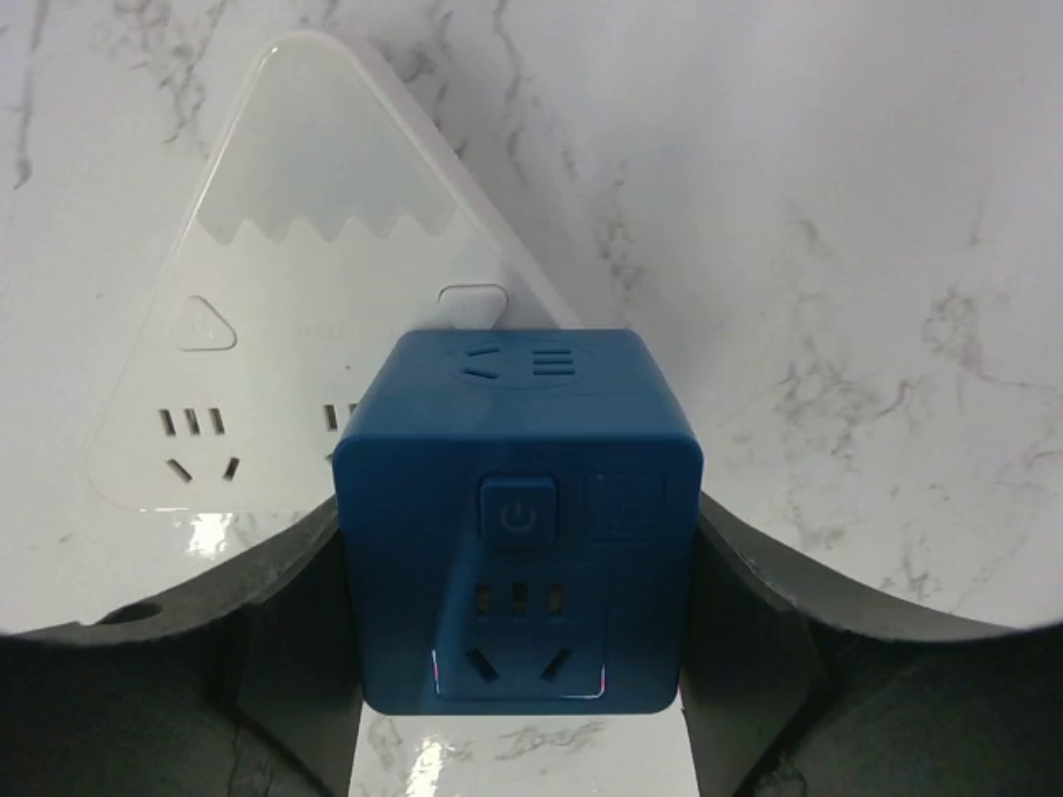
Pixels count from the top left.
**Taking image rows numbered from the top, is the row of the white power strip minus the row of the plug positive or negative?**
negative

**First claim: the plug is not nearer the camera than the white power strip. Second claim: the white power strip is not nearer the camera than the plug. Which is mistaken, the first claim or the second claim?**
the first claim

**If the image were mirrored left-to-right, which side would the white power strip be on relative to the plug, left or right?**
right

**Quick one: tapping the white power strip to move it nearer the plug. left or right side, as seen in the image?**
left

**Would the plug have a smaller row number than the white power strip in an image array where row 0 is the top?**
no

